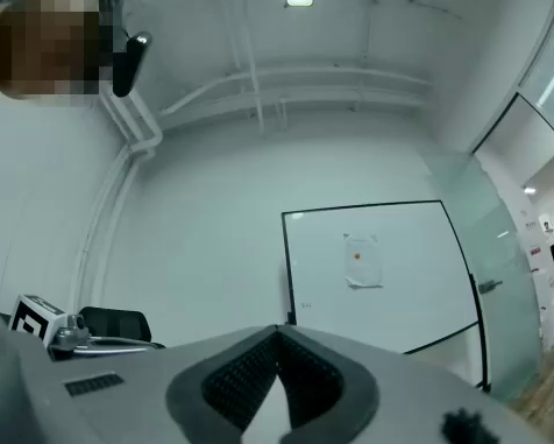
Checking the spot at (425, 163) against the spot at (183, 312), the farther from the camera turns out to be the spot at (425, 163).
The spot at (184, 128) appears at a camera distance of 2.2 m.
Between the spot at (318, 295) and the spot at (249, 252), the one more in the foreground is the spot at (318, 295).
